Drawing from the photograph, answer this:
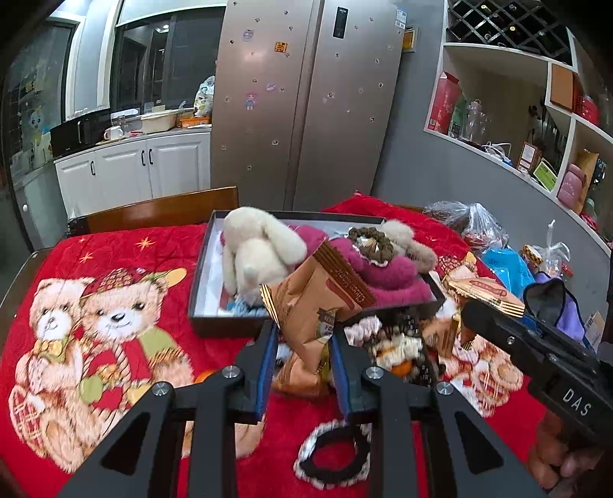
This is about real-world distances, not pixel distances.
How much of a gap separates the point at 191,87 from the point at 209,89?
15.06 inches

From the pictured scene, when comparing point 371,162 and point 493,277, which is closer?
point 493,277

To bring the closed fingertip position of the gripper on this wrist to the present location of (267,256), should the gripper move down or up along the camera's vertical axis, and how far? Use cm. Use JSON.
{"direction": "up", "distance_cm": 4.2}

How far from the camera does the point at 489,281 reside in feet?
0.391

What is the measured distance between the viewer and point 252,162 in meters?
1.062

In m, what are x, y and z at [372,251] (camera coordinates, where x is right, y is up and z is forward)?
(0.089, 0.016, 0.288)

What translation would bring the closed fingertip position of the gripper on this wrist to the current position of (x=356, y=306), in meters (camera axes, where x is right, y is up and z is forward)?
(0.026, 0.015, -0.022)

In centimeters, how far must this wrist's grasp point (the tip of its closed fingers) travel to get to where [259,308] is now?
12.2

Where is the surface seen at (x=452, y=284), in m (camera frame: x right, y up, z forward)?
(0.093, -0.012, 0.124)

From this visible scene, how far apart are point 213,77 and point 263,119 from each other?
0.740m

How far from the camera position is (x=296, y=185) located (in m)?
1.202

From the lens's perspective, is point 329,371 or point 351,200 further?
point 351,200

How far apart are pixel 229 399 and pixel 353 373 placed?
46mm

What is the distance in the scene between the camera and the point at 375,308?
24.5cm

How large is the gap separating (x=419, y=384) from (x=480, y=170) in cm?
87.7

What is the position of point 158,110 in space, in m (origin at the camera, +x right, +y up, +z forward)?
(-0.992, 1.062, 1.141)

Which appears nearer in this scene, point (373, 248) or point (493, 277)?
point (373, 248)

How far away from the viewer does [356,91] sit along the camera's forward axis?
2.985ft

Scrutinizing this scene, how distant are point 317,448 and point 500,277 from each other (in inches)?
18.70

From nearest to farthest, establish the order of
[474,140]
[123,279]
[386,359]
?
[386,359] < [123,279] < [474,140]

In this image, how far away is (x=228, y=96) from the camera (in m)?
0.821

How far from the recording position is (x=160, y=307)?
9.85 inches

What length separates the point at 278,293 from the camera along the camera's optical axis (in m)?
0.112

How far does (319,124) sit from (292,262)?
1036mm

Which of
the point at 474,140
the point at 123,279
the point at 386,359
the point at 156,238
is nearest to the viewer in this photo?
the point at 386,359

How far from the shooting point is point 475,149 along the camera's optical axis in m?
0.652

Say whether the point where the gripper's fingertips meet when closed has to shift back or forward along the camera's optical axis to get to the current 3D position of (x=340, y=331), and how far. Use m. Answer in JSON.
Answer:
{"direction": "back", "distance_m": 0.021}
